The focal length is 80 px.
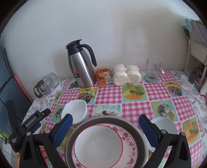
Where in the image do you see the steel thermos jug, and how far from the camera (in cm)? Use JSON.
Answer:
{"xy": [81, 68], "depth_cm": 39.0}

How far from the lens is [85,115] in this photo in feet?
0.847

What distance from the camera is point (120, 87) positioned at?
0.405 metres

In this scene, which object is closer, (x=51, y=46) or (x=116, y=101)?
(x=116, y=101)

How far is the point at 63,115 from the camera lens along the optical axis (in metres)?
0.277

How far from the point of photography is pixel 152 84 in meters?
0.375

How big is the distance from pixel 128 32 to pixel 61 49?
1.574 ft

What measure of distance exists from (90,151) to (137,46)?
0.575 m

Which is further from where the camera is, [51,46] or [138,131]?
[51,46]

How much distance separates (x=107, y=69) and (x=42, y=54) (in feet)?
2.046

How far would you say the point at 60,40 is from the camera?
0.428 meters

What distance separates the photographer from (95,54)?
1.601ft

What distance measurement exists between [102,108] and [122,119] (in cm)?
13.4

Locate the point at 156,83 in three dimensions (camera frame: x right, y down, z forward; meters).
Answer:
(0.286, -0.044, 0.374)

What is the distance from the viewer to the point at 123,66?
42.6 centimetres

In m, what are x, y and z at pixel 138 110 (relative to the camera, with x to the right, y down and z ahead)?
(0.134, 0.077, 0.290)

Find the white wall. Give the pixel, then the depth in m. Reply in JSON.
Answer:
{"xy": [116, 32], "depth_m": 0.375}

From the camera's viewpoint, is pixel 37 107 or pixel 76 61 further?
pixel 37 107

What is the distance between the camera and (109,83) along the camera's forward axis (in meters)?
0.454
